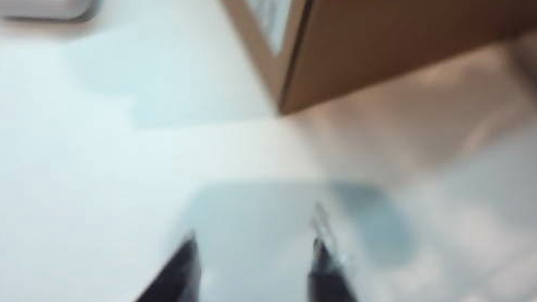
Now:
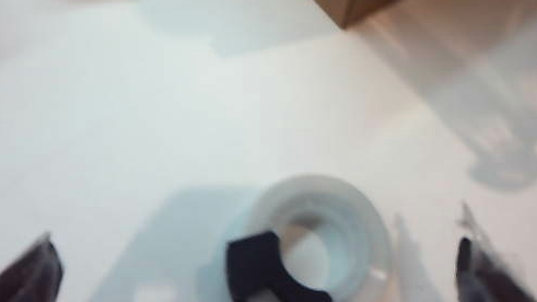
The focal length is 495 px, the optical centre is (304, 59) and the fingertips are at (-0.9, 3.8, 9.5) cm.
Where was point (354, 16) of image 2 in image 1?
[294, 106]
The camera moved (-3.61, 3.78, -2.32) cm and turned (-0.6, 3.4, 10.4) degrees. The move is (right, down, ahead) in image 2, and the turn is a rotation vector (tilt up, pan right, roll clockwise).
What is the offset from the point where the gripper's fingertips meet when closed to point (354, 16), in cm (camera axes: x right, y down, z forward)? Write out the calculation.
In image 1: (294, 106)
Lens distortion: small
With the camera's turn undone = (294, 106) rotated by (0.6, -3.4, -10.4) degrees = (273, 105)
Disparity in y = 105 - 16 = 89 px
Pixels from centre = 105 - 59 = 46 px
Depth = (focal length * move down - pixels from centre * move ahead) / disparity = (495 * 3.78 - 46 * (-2.32)) / 89 = (1871.1 - (-106.72)) / 89 = 1977.82 / 89 = 22.2 cm
Right of the camera = (x - centre x) * depth / focal length = (354 - 304) * 22.2 / 495 = 2.2 cm
Down from the camera = (y - centre y) * depth / focal length = (16 - 59) * 22.2 / 495 = -1.9 cm
Offset = (right, down, depth) - fingertips = (2.2, -1.9, 22.2) - (-0.9, 3.8, 9.5) = (3.1, -5.7, 12.7) cm
Between the fingers? no
